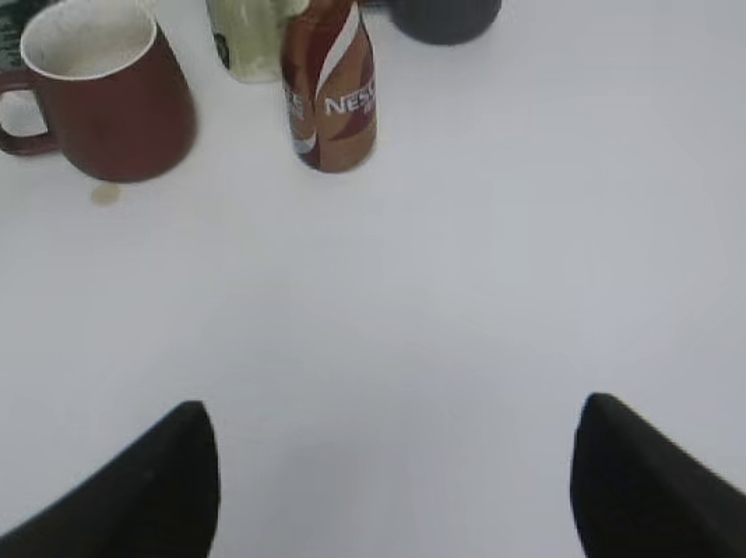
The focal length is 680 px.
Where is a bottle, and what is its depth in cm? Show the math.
Pixel: (327, 48)
Edge pixels: (285, 88), (375, 82)
Span in the image = sqrt((375 - 285)^2 + (88 - 82)^2) = 90 px
True span: about 5.3 cm
Distance = focal length * true span / span in the image = 680 * 5.3 / 90 = 40.0 cm
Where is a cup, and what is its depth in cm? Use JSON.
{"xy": [104, 76], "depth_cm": 37.7}
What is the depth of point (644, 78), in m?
0.502
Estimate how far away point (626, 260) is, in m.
0.419
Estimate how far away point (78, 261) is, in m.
0.415
